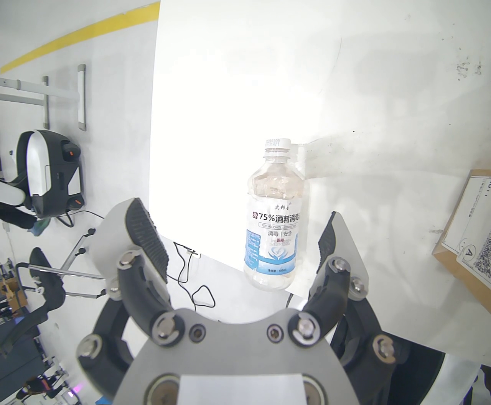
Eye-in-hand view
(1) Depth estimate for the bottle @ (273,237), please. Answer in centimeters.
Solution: Looks like 20.5 centimeters.
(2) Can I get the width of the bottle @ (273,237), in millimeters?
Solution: Around 61 millimeters, I'd say.
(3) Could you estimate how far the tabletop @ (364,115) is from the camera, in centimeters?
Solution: Depth: 19.5 centimeters.
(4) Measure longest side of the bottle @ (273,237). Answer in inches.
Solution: Somewhere around 6.9 inches.
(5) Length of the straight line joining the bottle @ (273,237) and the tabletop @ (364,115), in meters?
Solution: approx 0.168 meters
